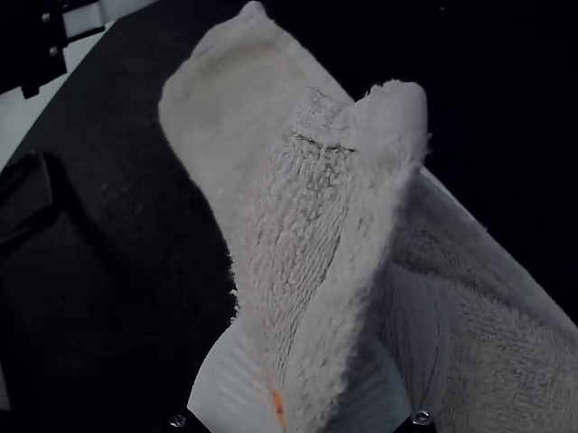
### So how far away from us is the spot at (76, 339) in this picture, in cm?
around 30.9 cm

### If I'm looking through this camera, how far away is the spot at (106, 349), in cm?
around 28.8 cm

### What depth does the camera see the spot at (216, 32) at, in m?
around 0.269 m

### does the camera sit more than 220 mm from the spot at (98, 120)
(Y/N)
Y

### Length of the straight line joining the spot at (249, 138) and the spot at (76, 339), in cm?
around 18.8 cm

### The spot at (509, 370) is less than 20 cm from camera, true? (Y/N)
Y

